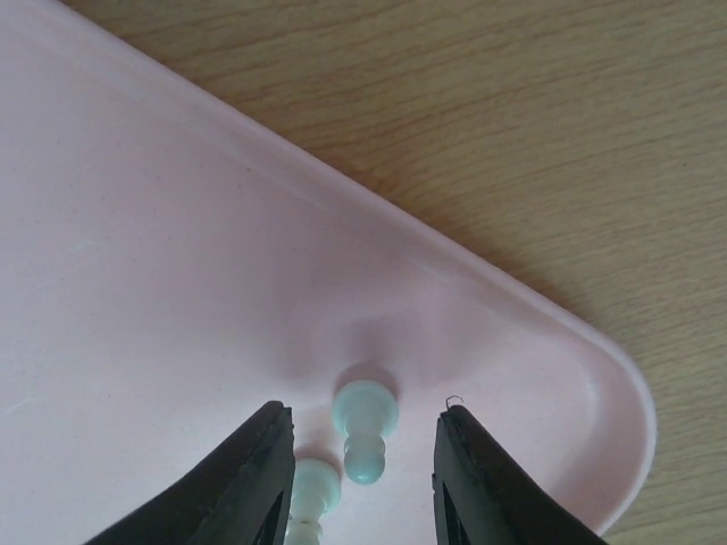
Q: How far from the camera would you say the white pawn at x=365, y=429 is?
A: It's about 95mm away.
